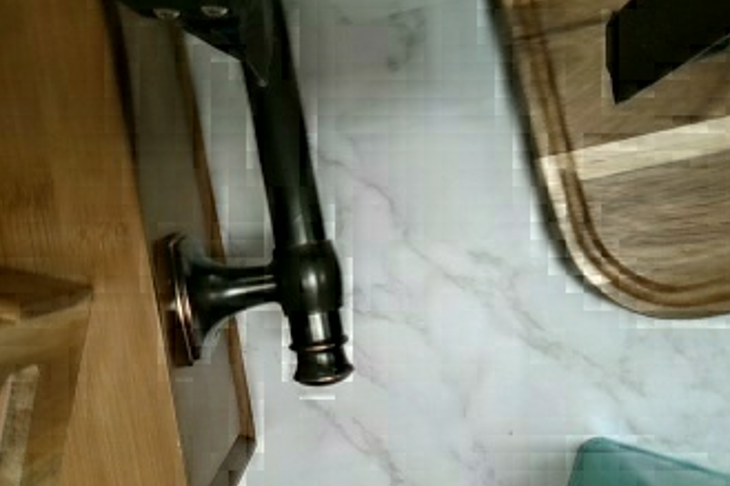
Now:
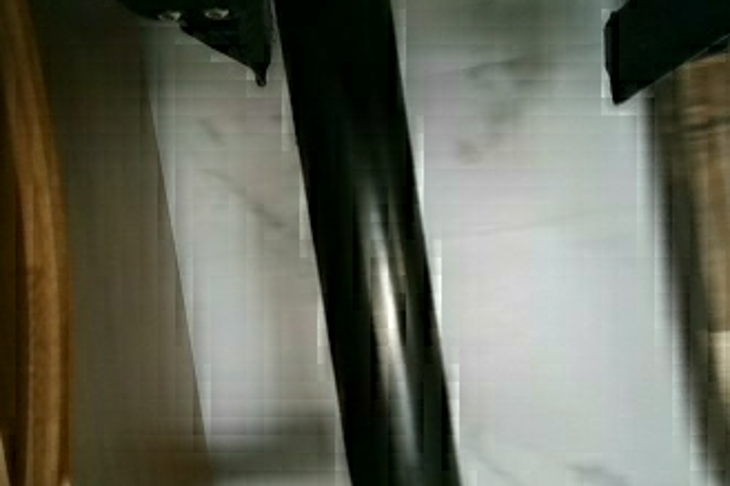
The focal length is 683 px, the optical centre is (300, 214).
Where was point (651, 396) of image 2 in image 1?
[509, 206]
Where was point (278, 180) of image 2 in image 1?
hidden
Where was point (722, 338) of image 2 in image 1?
[540, 161]
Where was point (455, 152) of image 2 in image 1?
[386, 64]
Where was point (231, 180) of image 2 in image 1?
hidden
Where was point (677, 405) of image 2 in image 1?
[526, 211]
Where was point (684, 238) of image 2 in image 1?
[520, 107]
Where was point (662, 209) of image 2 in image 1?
[509, 92]
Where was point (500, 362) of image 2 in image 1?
[416, 190]
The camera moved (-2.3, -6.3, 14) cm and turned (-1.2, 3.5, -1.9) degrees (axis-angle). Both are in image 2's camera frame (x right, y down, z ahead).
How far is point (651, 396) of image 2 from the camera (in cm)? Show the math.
In image 1: (509, 206)
Lens distortion: small
With the camera's turn undone = (509, 206) rotated by (1.2, -3.5, 1.9) degrees = (465, 198)
Disparity in y = 198 - 396 = -198 px
Pixels from centre = 198 - 214 = -16 px
Depth = (focal length * move down - pixels from centre * move ahead) / disparity = (683 * (-6.3) - (-16) * 14) / (-198) = (-4302.9 - (-224)) / (-198) = -4078.9 / (-198) = 20.6 cm
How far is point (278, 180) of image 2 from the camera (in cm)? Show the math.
In image 1: hidden, so can't triangulate
Depth ~ 20.7 cm
